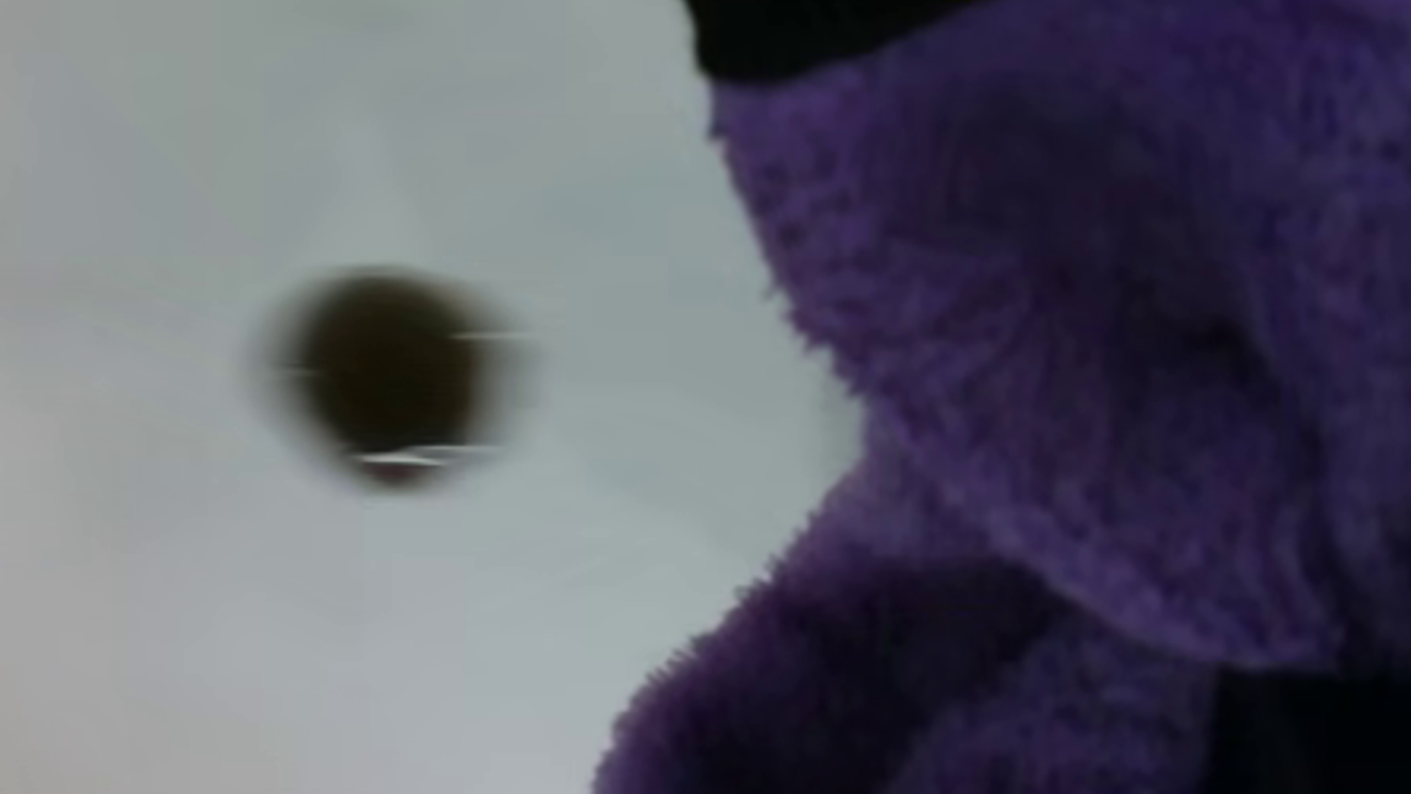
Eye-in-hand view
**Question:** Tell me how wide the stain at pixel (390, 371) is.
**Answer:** Close to 2.7 cm.

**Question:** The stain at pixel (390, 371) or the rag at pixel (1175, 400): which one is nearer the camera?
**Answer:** The rag sits closer.

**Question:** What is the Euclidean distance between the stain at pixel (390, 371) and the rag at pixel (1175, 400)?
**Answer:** Looks like 12.6 cm.

